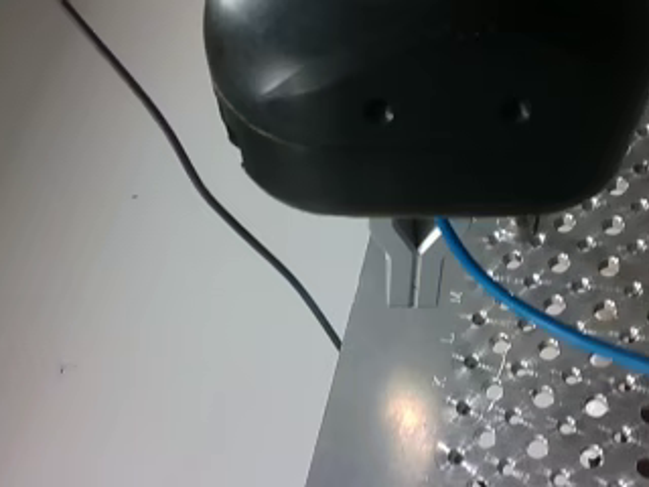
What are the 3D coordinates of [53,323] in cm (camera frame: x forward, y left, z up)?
(131.0, 55.4, -16.6)

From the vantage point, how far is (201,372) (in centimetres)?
113.5

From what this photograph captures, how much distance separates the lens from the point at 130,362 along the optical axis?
3.951ft

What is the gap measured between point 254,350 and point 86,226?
546 mm

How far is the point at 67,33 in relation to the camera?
1.757 metres

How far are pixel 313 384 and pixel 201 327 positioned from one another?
26.8cm

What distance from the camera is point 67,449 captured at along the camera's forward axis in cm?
117.5

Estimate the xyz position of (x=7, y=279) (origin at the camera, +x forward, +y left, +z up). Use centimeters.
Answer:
(141.3, 69.6, -7.9)

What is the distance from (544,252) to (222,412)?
914mm

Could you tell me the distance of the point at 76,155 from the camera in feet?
4.981

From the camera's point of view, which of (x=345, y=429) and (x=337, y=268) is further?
(x=337, y=268)

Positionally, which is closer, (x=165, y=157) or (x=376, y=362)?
(x=376, y=362)

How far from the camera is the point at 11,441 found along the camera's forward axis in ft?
4.006

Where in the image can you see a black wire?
(191, 171)

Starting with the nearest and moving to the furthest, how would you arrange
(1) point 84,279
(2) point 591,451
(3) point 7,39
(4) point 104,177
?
(2) point 591,451, (1) point 84,279, (4) point 104,177, (3) point 7,39

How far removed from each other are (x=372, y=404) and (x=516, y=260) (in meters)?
0.092

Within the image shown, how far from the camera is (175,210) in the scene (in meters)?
1.325

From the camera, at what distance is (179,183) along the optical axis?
135.5 centimetres

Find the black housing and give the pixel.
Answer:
(439, 100)
